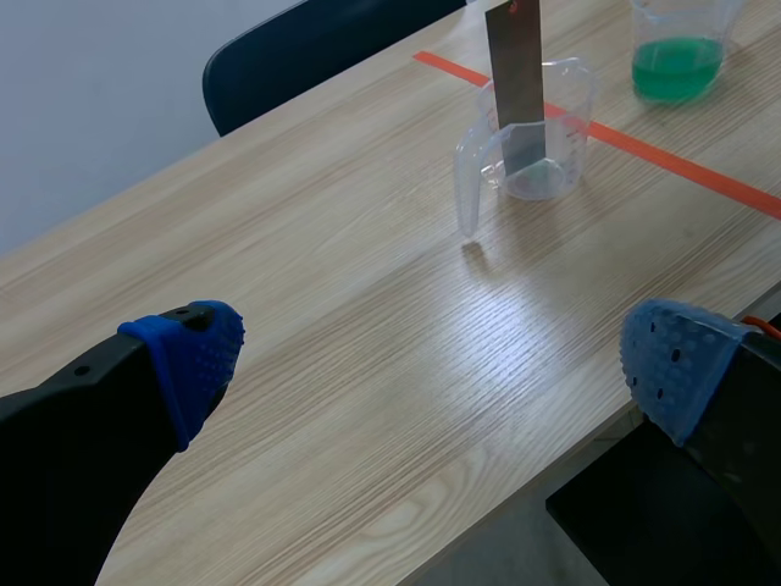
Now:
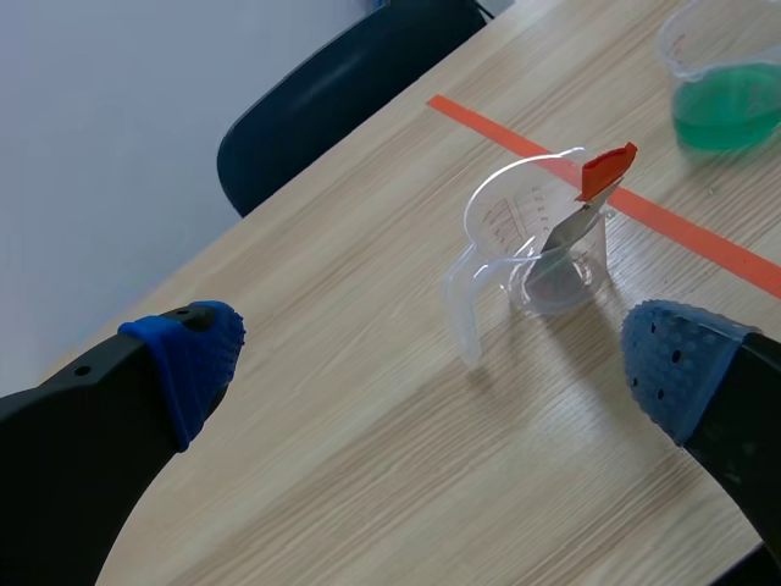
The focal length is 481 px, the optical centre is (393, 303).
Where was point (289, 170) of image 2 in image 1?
[274, 100]
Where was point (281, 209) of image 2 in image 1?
[266, 129]
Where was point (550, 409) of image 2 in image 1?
[536, 267]
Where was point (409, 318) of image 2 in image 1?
[403, 209]
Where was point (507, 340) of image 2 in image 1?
[495, 222]
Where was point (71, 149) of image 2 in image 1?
[33, 44]
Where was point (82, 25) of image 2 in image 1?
out of view
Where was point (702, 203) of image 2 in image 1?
[654, 132]
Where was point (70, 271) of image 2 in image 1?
[19, 167]
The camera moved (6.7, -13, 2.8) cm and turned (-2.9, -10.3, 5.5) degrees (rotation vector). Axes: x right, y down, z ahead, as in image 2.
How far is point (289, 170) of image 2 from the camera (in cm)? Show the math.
In image 1: (274, 100)
Lens distortion: small
Corrected for the turn = (274, 100) rotated by (2.9, 10.3, -5.5) degrees = (341, 86)
Shift in y = 86 - 170 = -84 px
Pixels from centre = 86 - 303 = -217 px
Depth = (focal length * move down - pixels from centre * move ahead) / shift = (481 * (-13) - (-217) * 2.8) / (-84) = (-6253 - (-607.6)) / (-84) = -5645.4 / (-84) = 67.2 cm
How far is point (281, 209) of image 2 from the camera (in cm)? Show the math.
In image 1: (266, 129)
Lens distortion: small
Corrected for the turn = (266, 129) rotated by (2.9, 10.3, -5.5) degrees = (337, 116)
Shift in y = 116 - 209 = -93 px
Pixels from centre = 116 - 303 = -187 px
Depth = (focal length * move down - pixels from centre * move ahead) / shift = (481 * (-13) - (-187) * 2.8) / (-93) = (-6253 - (-523.6)) / (-93) = -5729.4 / (-93) = 61.6 cm
